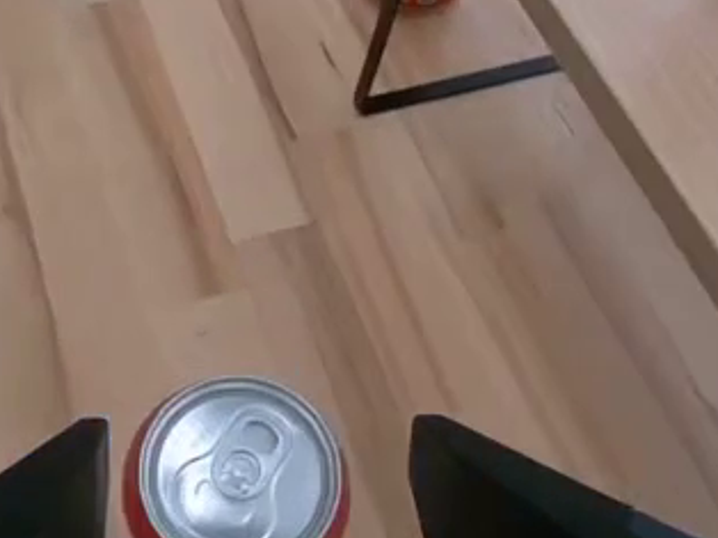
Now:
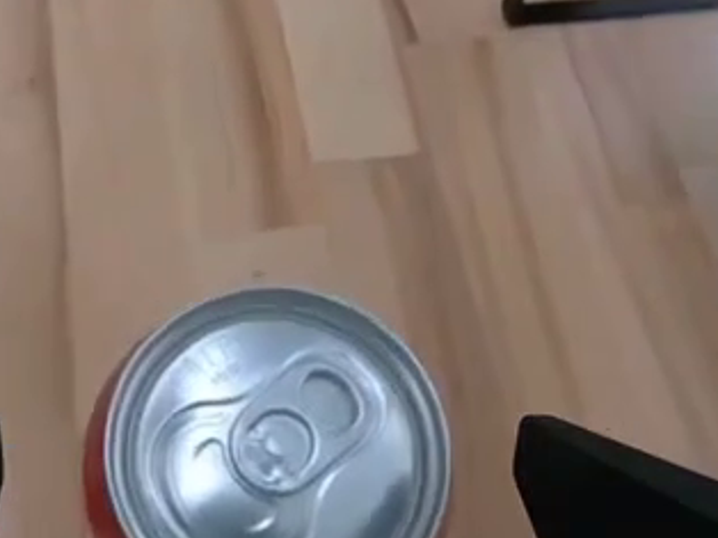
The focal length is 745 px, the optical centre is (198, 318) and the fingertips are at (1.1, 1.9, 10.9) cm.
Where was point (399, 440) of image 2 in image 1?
[308, 452]
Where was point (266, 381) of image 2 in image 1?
[223, 434]
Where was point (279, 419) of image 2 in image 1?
[237, 456]
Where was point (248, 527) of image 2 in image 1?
[238, 523]
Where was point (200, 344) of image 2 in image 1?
[183, 418]
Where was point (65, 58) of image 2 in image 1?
[29, 188]
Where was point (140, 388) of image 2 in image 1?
[154, 452]
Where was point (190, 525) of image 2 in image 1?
[203, 531]
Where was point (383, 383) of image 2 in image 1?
[291, 420]
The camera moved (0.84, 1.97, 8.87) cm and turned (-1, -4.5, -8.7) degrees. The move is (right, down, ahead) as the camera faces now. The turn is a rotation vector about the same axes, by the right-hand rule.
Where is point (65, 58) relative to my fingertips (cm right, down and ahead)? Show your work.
In image 1: (29, 188)
Lens distortion: small
Without the rotation = (29, 188) rotated by (1, 4.5, 8.7) degrees = (111, 157)
Parallax in y = 157 - 58 = 99 px
Pixels from centre = 157 - 318 = -161 px
Depth = (focal length * move down - pixels from centre * move ahead) / parallax = (745 * 1.97 - (-161) * 8.87) / 99 = (1467.65 - (-1428.07)) / 99 = 2895.72 / 99 = 29.2 cm
Right of the camera = (x - centre x) * depth / focal length = (65 - 198) * 29.2 / 745 = -5.2 cm
Down from the camera = (y - centre y) * depth / focal length = (58 - 318) * 29.2 / 745 = -10.2 cm
From the fingertips = (right, down, depth) - fingertips = (-5.2, -10.2, 29.2) - (1.1, 1.9, 10.9) = (-6.3, -12.1, 18.3) cm
Is that point where the fingertips would close? no
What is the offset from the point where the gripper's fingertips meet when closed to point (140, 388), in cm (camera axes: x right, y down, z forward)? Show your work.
In image 1: (154, 452)
Lens distortion: small
Without the rotation = (154, 452) rotated by (1, 4.5, 8.7) degrees = (194, 435)
Parallax in x = 194 - 140 = 54 px
Pixels from centre = 194 - 198 = -4 px
Depth = (focal length * move right - pixels from centre * move ahead) / parallax = (745 * 0.84 - (-4) * 8.87) / 54 = (625.8 - (-35.48)) / 54 = 661.28 / 54 = 12.2 cm
Right of the camera = (x - centre x) * depth / focal length = (140 - 198) * 12.2 / 745 = -0.9 cm
Down from the camera = (y - centre y) * depth / focal length = (388 - 318) * 12.2 / 745 = 1.1 cm
From the fingertips = (right, down, depth) - fingertips = (-0.9, 1.1, 12.2) - (1.1, 1.9, 10.9) = (-2.0, -0.8, 1.3) cm
Is that point where the fingertips would close? no
